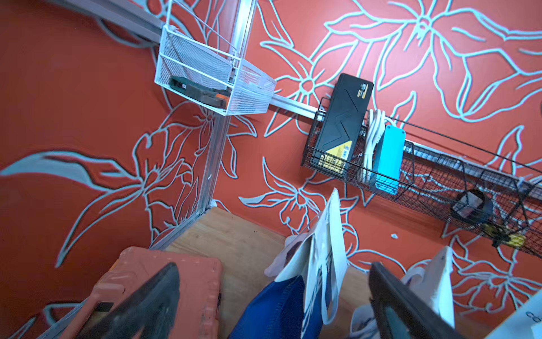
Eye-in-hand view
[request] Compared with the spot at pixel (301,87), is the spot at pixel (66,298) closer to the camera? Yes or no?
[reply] yes
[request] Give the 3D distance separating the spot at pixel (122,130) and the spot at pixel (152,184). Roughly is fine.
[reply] 15 centimeters
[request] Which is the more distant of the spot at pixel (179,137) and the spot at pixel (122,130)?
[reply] the spot at pixel (179,137)
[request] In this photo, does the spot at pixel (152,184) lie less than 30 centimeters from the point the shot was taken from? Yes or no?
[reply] no
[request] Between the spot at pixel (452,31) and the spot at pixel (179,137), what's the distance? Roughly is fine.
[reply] 70 centimeters
